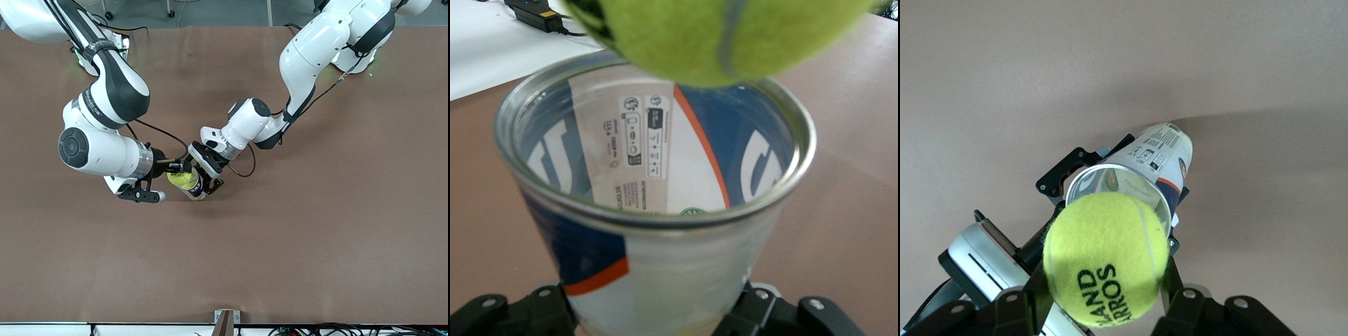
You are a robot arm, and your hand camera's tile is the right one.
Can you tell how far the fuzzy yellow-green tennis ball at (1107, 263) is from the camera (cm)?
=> 11.7cm
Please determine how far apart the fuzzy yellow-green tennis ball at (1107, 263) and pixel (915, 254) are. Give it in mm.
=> 830mm
